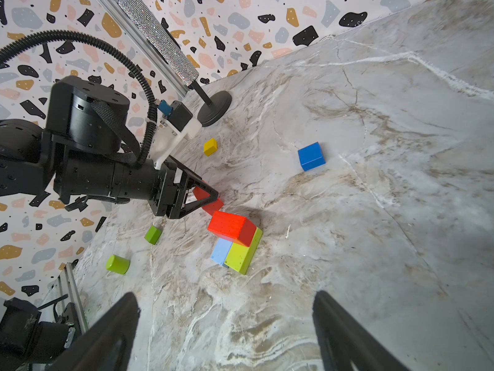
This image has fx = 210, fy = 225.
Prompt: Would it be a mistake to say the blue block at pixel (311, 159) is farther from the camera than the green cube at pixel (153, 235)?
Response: yes

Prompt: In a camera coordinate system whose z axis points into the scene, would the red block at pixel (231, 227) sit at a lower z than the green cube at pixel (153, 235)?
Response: yes

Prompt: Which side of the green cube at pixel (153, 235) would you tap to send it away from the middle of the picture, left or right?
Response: right

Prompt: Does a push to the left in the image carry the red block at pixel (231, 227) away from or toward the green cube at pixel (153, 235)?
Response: toward

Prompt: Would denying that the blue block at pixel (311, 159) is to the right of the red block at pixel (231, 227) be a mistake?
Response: yes

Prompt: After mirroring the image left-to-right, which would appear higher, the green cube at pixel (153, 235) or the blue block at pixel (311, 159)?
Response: the blue block

